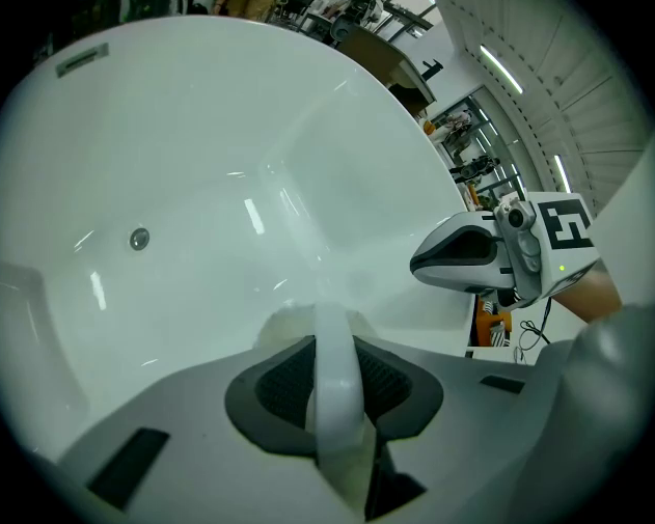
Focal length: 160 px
ok so the point at x=388, y=184 and the point at x=253, y=170, which one is further away from the camera in this shot
The point at x=253, y=170.
ok so the point at x=200, y=147 and the point at x=252, y=200, which one is further away from the camera in this shot
The point at x=252, y=200.
ok so the point at x=217, y=319 and the point at x=273, y=282, which one is further away from the camera in this shot
The point at x=273, y=282.
Where along the depth axis is the point at x=404, y=156, counting from the camera?
36.8 cm.
How distant is the point at x=273, y=282 from the point at x=252, y=200?
28.8 cm.
